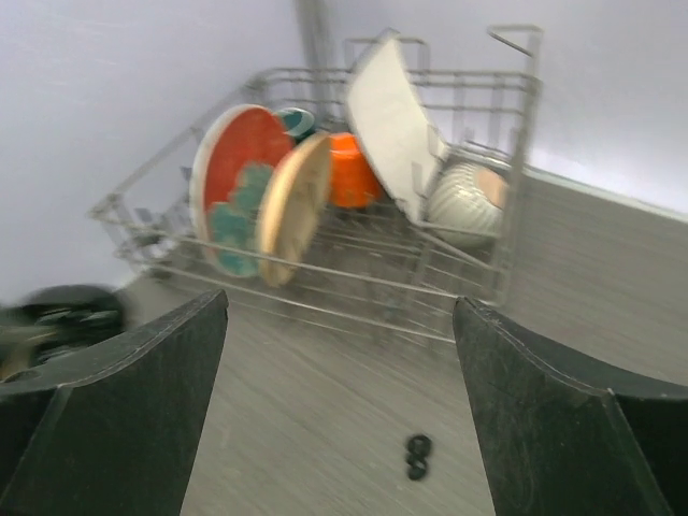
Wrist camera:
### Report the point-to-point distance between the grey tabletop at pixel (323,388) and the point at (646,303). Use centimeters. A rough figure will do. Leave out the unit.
41

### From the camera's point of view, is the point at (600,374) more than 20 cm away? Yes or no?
No

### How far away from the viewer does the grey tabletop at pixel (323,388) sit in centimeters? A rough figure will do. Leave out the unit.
49

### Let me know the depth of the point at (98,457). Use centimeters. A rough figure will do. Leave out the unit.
7

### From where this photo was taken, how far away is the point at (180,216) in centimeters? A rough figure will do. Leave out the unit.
74

